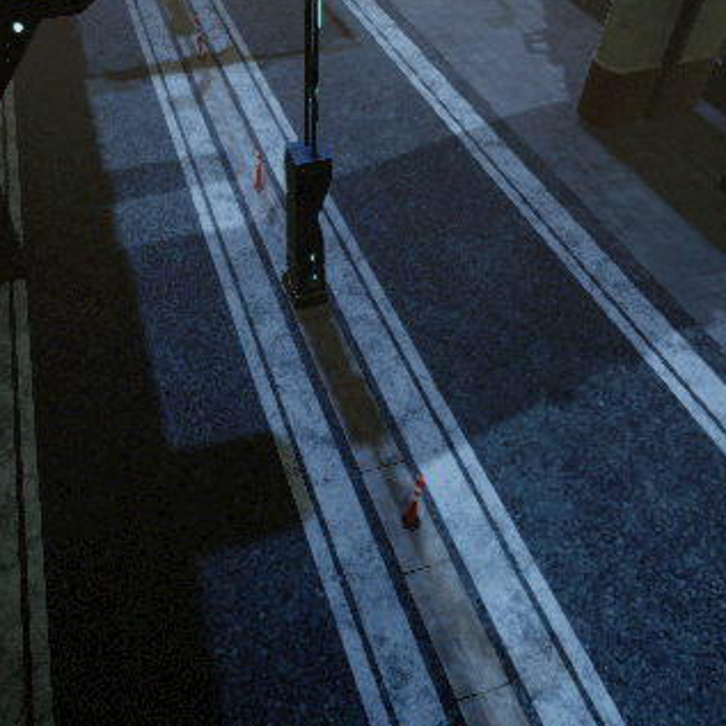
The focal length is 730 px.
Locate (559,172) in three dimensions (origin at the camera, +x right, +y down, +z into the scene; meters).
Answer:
(3.34, -3.34, 12.89)

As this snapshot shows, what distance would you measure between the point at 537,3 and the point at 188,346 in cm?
1287

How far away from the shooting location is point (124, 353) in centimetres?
969

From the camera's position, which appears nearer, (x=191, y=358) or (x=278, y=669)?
(x=278, y=669)

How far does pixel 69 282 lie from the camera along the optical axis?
10.4 m

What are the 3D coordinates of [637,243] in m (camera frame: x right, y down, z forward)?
(4.17, -1.91, 11.81)

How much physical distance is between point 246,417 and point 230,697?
3.17m

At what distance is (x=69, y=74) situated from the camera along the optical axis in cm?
1423

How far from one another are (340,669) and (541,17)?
49.1 feet

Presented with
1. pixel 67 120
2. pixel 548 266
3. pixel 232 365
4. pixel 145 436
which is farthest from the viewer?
pixel 67 120

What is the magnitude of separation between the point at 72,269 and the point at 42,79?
6099 mm

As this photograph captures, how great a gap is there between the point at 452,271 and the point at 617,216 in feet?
10.2

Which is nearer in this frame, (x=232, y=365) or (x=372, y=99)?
(x=232, y=365)

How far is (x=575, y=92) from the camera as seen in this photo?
14.6m

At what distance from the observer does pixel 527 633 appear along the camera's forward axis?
790 centimetres

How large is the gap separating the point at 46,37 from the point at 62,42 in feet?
1.60

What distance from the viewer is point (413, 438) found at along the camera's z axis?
364 inches

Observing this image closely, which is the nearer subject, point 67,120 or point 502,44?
point 67,120

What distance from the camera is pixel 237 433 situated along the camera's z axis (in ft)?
29.7

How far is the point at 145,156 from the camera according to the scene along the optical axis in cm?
1254

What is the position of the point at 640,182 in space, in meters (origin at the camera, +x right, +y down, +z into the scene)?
(4.62, -3.13, 12.84)

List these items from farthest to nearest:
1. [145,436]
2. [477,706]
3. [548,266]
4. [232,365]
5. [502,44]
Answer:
[502,44], [548,266], [232,365], [145,436], [477,706]

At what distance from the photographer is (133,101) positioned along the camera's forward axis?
44.8 ft
